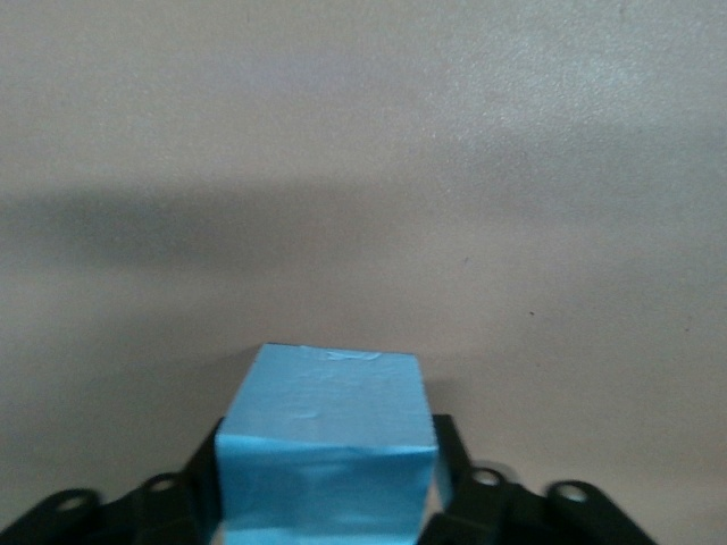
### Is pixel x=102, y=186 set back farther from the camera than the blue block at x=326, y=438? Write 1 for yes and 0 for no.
1

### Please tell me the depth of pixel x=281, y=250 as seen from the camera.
approximately 16.2 centimetres

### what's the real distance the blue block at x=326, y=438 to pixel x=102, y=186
approximately 11.9 centimetres

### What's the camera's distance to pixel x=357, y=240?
approximately 16.2 centimetres

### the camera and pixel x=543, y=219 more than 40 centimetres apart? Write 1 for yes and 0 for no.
0

